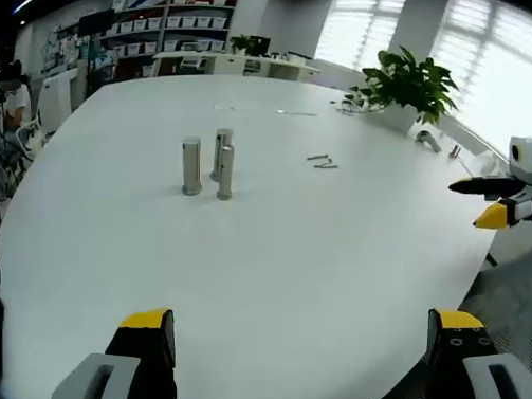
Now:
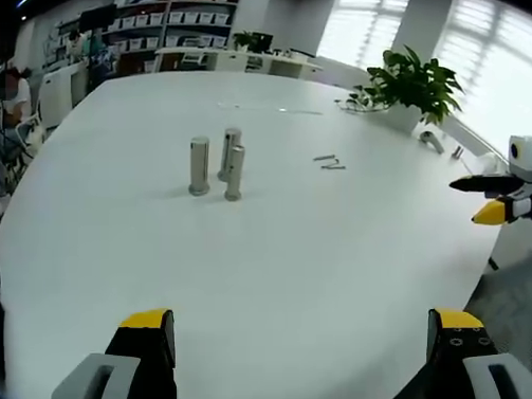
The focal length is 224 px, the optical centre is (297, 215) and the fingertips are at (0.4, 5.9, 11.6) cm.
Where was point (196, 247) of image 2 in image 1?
[188, 245]
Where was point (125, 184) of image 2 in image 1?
[120, 185]
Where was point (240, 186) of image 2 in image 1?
[231, 186]
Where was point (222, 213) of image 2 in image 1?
[215, 212]
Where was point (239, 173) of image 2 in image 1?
[230, 172]
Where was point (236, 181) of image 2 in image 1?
[227, 181]
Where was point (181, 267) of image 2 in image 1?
[173, 264]
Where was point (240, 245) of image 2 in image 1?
[232, 243]
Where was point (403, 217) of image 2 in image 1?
[398, 215]
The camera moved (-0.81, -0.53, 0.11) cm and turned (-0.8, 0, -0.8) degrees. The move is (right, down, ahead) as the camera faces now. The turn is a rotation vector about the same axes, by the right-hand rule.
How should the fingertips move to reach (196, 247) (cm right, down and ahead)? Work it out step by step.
In image 1: (188, 245)
Lens distortion: too large to triangulate
Depth by eye ≈ 18.9 cm
Right of the camera ≈ -9.3 cm
Down from the camera ≈ 2.9 cm
Offset = (right, down, depth) - fingertips = (-9.3, 2.9, 18.9) - (0.4, 5.9, 11.6) = (-9.7, -3.0, 7.3) cm
Would closing now pinch that exact spot? no
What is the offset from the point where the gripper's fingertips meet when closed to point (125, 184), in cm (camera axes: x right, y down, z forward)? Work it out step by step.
In image 1: (120, 185)
Lens distortion: too large to triangulate
Depth by eye ≈ 21.4 cm
Right of the camera ≈ -21.2 cm
Down from the camera ≈ -3.8 cm
Offset = (right, down, depth) - fingertips = (-21.2, -3.8, 21.4) - (0.4, 5.9, 11.6) = (-21.6, -9.7, 9.8) cm
Would closing now pinch that exact spot? no
